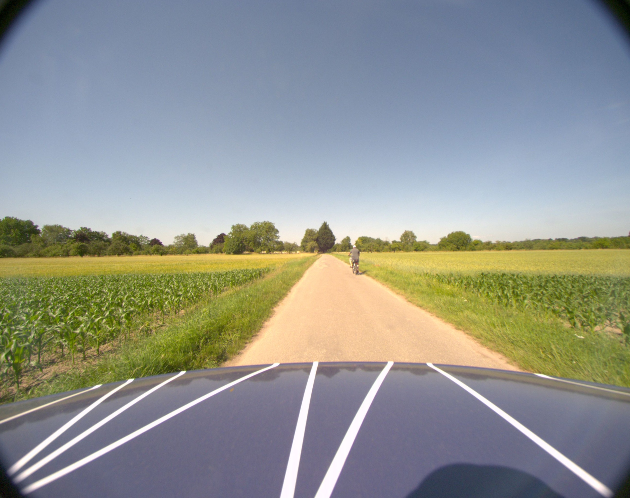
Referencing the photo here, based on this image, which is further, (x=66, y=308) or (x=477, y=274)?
(x=477, y=274)

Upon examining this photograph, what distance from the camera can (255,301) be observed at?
6.50 metres

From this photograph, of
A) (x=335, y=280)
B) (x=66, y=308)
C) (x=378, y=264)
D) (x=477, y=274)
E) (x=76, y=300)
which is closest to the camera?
(x=66, y=308)

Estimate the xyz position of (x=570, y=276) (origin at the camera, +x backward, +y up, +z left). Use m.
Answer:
(-13.67, -1.56, -15.72)

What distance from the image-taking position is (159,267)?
79.1 feet

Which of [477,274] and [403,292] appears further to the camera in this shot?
[477,274]

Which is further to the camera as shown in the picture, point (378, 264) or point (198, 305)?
point (378, 264)

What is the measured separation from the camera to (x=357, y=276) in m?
13.4

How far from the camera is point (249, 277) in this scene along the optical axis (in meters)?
12.3

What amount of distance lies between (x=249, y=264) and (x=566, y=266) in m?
28.6

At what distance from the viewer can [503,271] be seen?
14313mm

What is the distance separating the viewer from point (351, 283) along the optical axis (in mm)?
10488

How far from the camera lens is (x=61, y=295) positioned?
970 centimetres

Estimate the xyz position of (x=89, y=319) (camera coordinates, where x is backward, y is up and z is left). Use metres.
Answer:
(-5.82, -1.80, 5.98)

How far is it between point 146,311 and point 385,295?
25.5 feet

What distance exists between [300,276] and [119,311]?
789cm

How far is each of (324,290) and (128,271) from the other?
2227cm

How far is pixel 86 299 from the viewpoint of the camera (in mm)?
7993

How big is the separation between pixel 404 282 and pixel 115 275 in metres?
24.4

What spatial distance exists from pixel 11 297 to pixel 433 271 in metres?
22.4

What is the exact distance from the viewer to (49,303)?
8.09 meters

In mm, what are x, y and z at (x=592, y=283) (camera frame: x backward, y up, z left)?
(-11288, -1617, -14078)

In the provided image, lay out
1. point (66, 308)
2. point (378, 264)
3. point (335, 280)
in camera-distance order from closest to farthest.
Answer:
point (66, 308)
point (335, 280)
point (378, 264)
